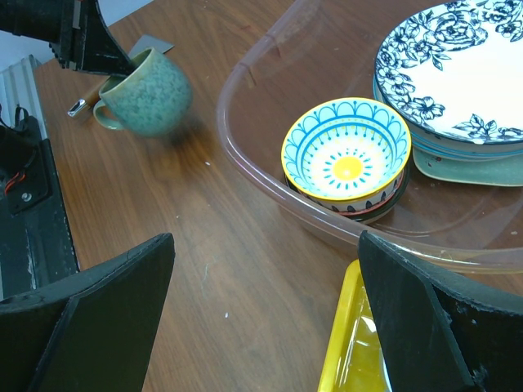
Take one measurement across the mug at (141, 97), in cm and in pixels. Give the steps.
Physical size ≈ 10.4 cm
Endpoints: (116, 77), (176, 125)
Size in pixels = sqrt((176 - 116)^2 + (125 - 77)^2) = 77 px
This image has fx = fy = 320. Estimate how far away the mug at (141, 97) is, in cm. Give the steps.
Distance = focal length * physical size / size in pixels = 320 * 10.4 / 77 = 43.2 cm
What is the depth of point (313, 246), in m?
0.383
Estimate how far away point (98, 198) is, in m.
0.486
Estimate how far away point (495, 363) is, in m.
0.062
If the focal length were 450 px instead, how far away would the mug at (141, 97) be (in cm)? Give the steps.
Distance = focal length * physical size / size in pixels = 450 * 10.4 / 77 = 60.8 cm
